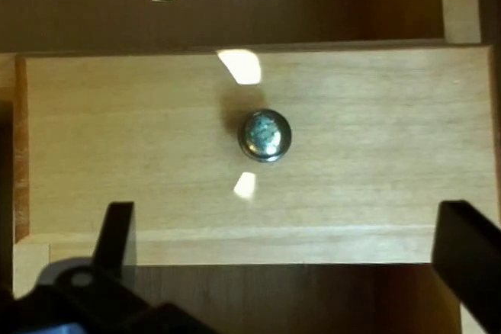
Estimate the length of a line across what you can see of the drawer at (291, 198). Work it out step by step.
True size ≈ 22.0 cm
Opposite edges: (14, 196), (499, 201)
Apparent size = √((499 − 14)² + (201 − 196)²) = 485 px
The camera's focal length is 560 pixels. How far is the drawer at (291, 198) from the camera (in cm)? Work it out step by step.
Distance = focal length × true size / apparent size = 560 × 22.0 / 485 = 25.4 cm
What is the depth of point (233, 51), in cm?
25.8
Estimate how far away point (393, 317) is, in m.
0.373
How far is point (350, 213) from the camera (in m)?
0.254
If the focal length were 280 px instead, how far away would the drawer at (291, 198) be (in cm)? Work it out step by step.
Distance = focal length × true size / apparent size = 280 × 22.0 / 485 = 12.7 cm
